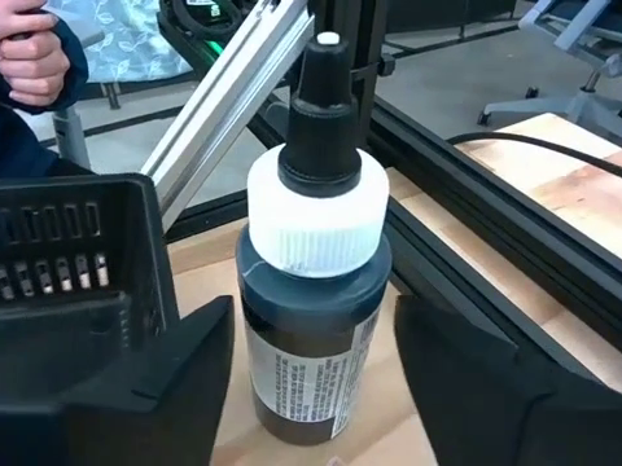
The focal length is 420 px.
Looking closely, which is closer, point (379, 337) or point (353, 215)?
point (353, 215)

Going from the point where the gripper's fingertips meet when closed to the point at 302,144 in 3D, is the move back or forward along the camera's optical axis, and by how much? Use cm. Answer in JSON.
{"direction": "back", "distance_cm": 3.7}

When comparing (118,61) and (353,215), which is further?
(118,61)

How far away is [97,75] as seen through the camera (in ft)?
5.177

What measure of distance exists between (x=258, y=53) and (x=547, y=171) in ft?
0.591

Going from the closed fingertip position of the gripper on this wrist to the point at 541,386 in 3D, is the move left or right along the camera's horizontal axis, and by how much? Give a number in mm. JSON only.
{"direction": "right", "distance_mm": 32}

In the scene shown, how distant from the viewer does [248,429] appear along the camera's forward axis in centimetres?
13.5

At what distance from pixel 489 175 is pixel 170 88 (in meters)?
1.826

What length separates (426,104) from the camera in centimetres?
184.6

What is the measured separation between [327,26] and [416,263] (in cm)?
9.8

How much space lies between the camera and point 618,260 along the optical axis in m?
0.172

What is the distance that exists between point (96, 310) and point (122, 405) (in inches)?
4.97

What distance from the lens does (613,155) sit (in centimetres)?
26.2

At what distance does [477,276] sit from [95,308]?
5.93 inches

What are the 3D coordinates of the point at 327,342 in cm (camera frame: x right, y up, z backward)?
(0.3, -2.4, -9.2)

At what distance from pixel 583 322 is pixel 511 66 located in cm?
236.6

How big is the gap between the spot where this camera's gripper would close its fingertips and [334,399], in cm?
2.4

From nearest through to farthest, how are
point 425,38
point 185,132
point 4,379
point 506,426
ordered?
point 506,426
point 4,379
point 185,132
point 425,38

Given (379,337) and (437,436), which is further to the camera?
(379,337)

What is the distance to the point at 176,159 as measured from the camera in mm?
170

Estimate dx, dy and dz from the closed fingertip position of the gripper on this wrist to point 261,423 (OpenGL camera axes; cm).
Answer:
(-1.8, -4.3, -2.7)

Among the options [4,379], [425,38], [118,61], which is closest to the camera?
[4,379]

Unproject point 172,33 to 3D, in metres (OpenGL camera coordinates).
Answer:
(-0.118, 0.171, -0.350)

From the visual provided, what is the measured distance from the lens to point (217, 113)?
0.166 metres

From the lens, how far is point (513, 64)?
2.209 meters

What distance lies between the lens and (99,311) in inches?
6.39

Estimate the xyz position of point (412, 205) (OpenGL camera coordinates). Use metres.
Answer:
(0.052, 0.014, -0.222)
